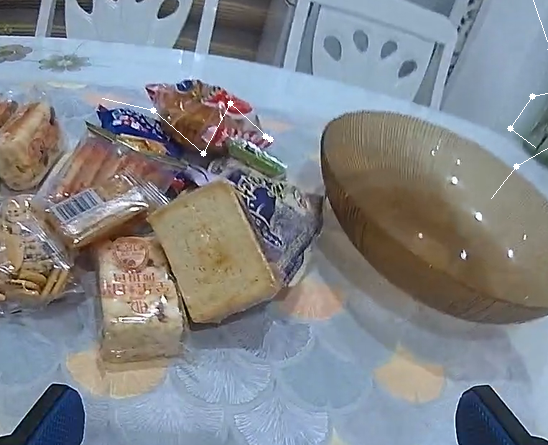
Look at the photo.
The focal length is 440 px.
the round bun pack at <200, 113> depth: 38.8 centimeters
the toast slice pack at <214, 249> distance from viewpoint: 25.6 centimeters
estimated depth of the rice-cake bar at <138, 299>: 23.4 centimeters
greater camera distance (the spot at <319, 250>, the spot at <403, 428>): The spot at <319, 250>
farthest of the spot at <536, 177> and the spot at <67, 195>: The spot at <536, 177>
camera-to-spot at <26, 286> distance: 23.2 centimeters
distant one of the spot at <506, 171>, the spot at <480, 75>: The spot at <480, 75>
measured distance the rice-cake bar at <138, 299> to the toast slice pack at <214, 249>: 5.3 centimeters
